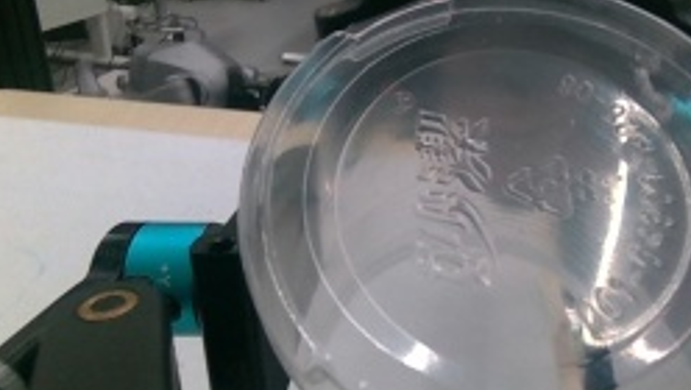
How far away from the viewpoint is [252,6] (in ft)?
12.652

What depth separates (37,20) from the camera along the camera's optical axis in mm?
1325

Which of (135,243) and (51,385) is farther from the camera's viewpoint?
(135,243)

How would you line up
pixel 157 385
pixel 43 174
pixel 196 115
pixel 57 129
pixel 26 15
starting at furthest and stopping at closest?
pixel 26 15, pixel 196 115, pixel 57 129, pixel 43 174, pixel 157 385

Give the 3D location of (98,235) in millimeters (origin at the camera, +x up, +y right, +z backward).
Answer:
(-26, -161, -424)

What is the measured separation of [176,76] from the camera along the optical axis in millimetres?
2006

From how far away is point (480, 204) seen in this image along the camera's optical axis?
0.077m

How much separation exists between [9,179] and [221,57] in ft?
5.523

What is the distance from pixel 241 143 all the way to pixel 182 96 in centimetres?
151.5

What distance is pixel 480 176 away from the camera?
7.8 centimetres

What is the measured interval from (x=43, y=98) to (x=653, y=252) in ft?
2.336

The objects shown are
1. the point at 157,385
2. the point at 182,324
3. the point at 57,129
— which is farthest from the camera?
the point at 57,129

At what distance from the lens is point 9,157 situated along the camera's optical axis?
20.83 inches

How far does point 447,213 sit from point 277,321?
0.025 meters

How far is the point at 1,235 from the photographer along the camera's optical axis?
1.393 ft

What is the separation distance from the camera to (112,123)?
623mm

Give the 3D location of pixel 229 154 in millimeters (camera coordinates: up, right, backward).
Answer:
(35, -97, -540)

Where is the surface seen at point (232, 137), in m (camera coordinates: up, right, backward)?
(0.055, -0.105, -0.597)

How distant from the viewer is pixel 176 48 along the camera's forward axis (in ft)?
6.966

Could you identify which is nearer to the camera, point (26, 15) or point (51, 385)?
point (51, 385)

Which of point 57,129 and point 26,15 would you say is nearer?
point 57,129

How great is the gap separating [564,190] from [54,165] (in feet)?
1.678
